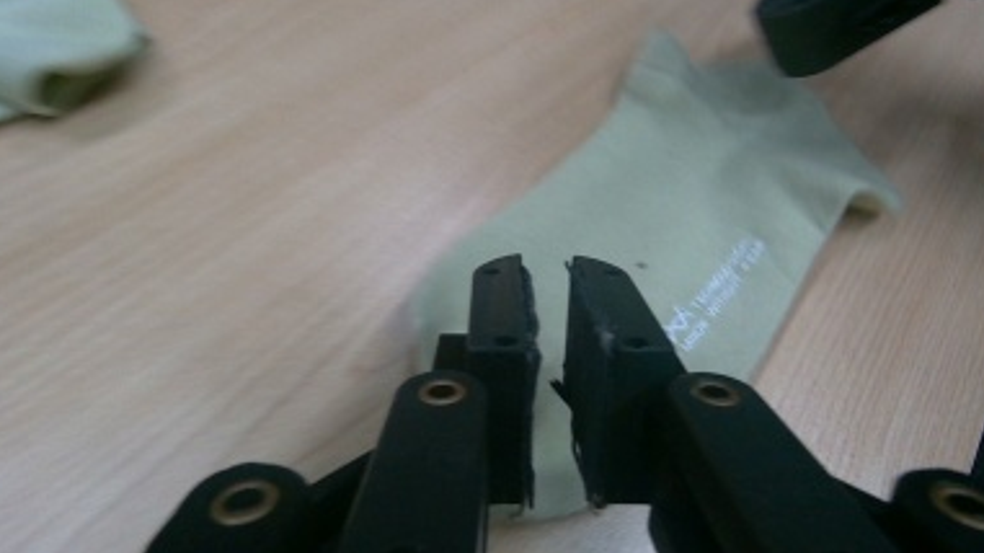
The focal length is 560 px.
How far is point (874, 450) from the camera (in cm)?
13.7
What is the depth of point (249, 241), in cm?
14.4
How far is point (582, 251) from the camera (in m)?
0.154
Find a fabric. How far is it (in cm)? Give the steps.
Location: (703, 192)
Endpoints: (552, 172), (755, 364)
Apparent span = √((755 − 552)² + (364 − 172)²) = 279 px
Physical span ≈ 7.8 cm
Distance from the camera = focal length × physical span ÷ apparent span = 560 × 7.8 ÷ 279 = 15.7 cm
